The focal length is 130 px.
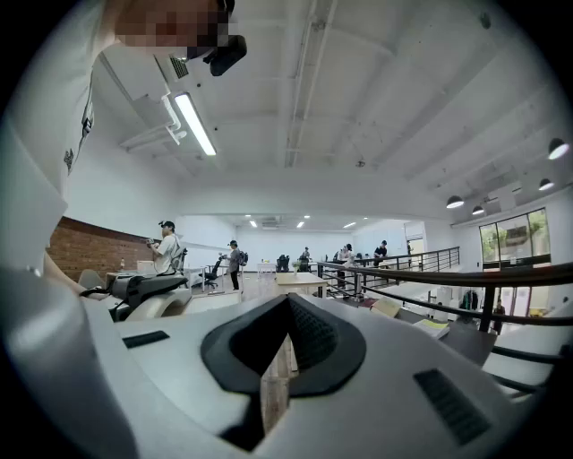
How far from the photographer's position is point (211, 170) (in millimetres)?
3198

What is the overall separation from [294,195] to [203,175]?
8.223 feet

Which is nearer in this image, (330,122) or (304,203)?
(330,122)

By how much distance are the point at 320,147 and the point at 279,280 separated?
307.6 centimetres

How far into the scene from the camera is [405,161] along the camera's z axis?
3022mm

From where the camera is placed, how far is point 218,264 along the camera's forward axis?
4308mm

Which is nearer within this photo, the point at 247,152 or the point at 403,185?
the point at 247,152

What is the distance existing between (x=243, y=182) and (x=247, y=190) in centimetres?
26.2

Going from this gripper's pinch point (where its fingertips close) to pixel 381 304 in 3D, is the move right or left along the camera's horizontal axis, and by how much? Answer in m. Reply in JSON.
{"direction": "right", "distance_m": 0.645}

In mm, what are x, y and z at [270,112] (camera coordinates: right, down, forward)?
(-282, -2002, 1913)

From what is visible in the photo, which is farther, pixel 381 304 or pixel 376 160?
pixel 376 160

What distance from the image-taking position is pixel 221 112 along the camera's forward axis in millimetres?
1776

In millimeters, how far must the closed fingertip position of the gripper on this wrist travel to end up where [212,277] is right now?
5154

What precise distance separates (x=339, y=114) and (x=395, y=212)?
3.237m

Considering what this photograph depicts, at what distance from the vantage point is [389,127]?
2.112m

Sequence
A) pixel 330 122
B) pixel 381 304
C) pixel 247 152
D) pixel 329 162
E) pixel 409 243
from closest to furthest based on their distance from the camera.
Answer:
pixel 381 304 < pixel 330 122 < pixel 247 152 < pixel 329 162 < pixel 409 243

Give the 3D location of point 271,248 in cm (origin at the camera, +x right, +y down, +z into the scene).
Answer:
(-68.2, 93.8, 589.9)

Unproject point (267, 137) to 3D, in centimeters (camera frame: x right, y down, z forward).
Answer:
(-41.2, -187.0, 247.9)

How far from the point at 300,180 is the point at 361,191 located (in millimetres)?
1772

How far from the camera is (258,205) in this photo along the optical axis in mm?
3143

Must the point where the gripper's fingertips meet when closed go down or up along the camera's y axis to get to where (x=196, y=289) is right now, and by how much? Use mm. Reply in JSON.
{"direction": "down", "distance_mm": 1951}

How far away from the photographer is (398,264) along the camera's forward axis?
10.668 ft

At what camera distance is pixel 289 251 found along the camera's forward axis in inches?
233.15

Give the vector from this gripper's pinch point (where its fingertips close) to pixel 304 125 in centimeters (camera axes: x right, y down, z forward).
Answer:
(36.3, -209.1, 220.6)

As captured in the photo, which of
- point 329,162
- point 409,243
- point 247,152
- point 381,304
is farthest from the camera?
point 409,243

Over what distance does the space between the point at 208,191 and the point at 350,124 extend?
3.638 metres

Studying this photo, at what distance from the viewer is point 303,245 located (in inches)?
236.12
